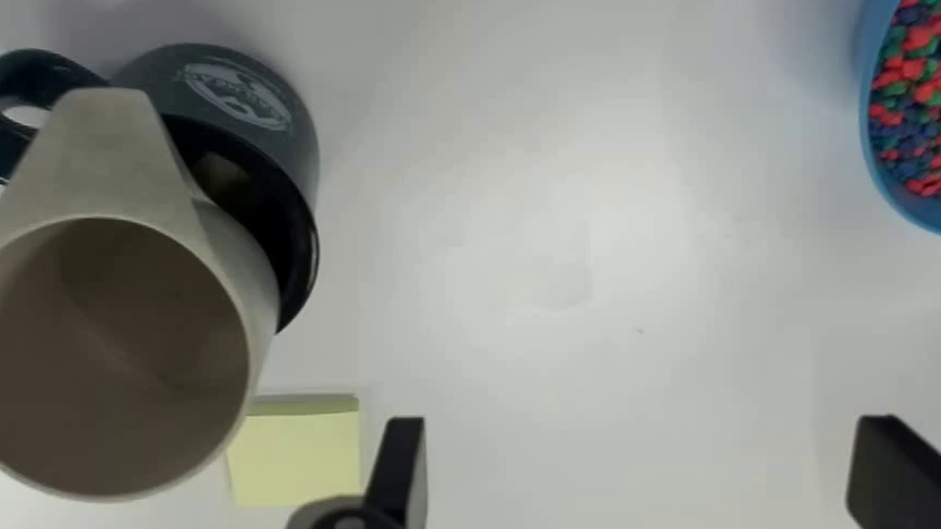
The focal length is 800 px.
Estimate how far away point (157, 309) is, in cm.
32.0
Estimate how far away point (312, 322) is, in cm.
43.6
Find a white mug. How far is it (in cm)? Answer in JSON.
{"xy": [113, 305], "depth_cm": 31.2}
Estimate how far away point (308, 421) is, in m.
0.463
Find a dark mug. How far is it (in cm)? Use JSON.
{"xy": [234, 114], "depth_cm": 29.0}
